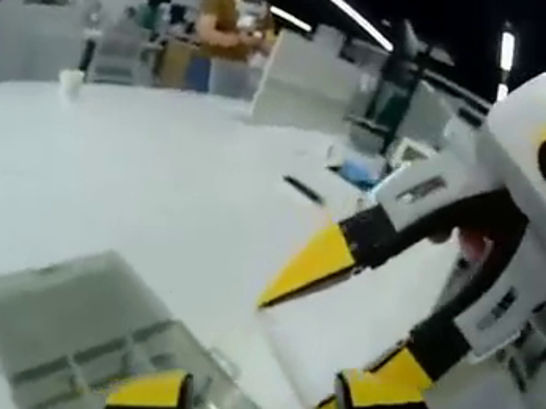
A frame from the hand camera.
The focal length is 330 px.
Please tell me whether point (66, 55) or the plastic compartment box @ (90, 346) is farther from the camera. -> Point (66, 55)
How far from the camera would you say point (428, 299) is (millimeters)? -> 592mm
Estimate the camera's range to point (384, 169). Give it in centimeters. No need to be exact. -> 126cm
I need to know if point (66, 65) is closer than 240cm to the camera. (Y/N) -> Y
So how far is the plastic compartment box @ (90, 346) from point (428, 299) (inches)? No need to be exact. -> 23in
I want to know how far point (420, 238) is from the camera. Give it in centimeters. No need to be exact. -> 14cm
